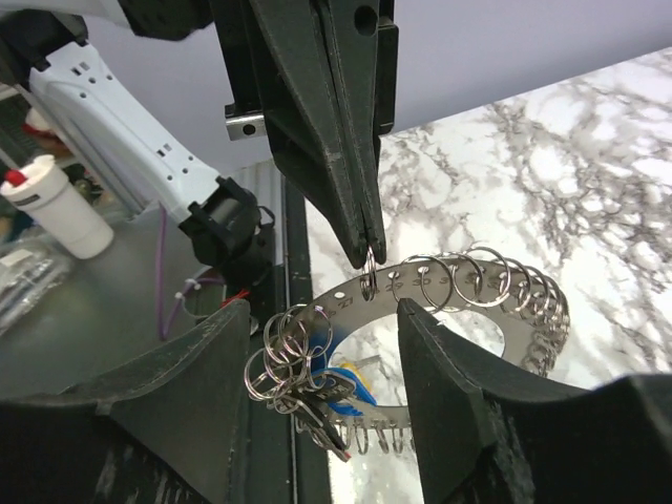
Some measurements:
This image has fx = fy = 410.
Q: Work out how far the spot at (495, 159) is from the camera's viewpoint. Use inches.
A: Maybe 23.8 inches.
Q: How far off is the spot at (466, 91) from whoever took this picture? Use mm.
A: The camera is 729 millimetres from the spot at (466, 91).
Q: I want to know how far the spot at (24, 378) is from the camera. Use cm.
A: I'd say 56.9 centimetres.
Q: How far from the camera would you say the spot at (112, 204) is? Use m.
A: I'd say 0.838 metres.
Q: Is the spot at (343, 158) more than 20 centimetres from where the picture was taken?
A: Nope
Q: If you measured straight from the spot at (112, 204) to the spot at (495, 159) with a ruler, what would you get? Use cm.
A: Estimated: 73.2 centimetres.
